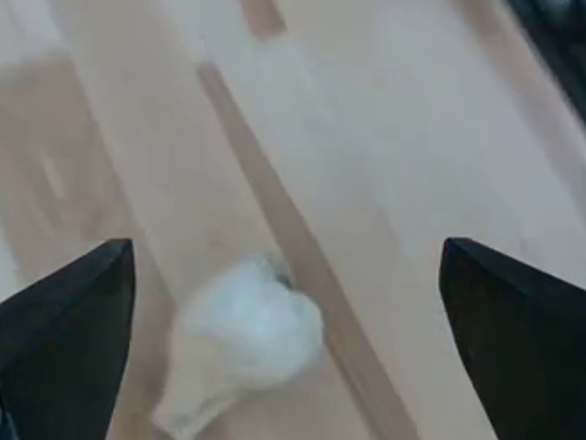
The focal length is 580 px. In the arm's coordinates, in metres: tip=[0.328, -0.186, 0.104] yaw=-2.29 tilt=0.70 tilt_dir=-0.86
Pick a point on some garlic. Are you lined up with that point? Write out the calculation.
Garlic: at (247, 340)
Where the gripper would land if lowered vertically: (242, 309)
Error right in the picture: about 0.002 m
Error up in the picture: about -0.009 m
Picture right, in the arm's axes = (cos(yaw), sin(yaw)) = (cos(-2.29), sin(-2.29)) = (-0.659, -0.752)
Picture up, in the arm's axes = (-sin(yaw), cos(yaw)) = (0.752, -0.659)
Move = error right * picture right + error up * picture up = 0.002 * (-0.659, -0.752) + (-0.009) * (0.752, -0.659) = (-0.008, 0.004) m
Target = tip + move = (0.328, -0.186) + (-0.008, 0.004) = (0.320, -0.182) m
Length of the move = sqrt((-0.008)^2 + 0.004^2) = 0.009 m
Lined up (within 0.02 m)? 0.009 < 0.02, so yes
